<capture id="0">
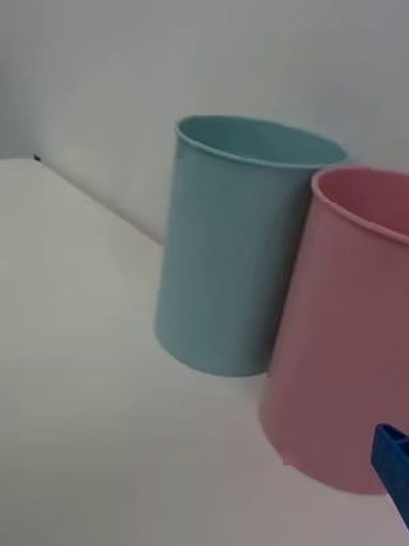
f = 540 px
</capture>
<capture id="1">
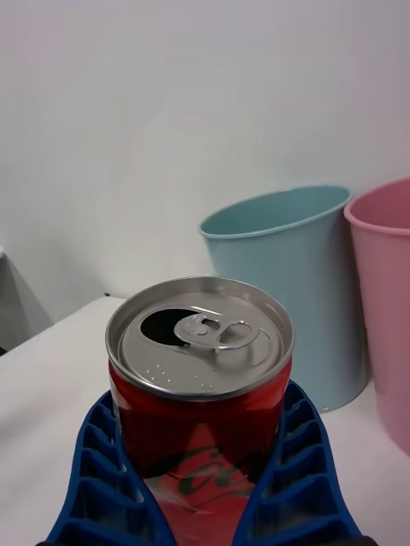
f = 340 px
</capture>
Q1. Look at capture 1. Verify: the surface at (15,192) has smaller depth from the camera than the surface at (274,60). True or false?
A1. false

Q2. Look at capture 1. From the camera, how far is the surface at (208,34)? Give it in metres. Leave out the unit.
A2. 0.393

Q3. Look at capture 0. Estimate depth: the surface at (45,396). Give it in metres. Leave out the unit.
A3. 0.468

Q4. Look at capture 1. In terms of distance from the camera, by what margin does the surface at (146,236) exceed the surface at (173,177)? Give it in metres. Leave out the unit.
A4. 0.120

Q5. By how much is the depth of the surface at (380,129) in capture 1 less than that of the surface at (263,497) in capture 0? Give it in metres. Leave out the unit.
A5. 0.086

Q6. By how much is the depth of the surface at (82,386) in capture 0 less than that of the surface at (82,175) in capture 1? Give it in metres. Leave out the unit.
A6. 0.209

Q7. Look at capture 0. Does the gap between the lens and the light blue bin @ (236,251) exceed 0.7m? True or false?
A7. false

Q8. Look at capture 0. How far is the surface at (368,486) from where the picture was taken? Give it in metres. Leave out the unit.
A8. 0.432

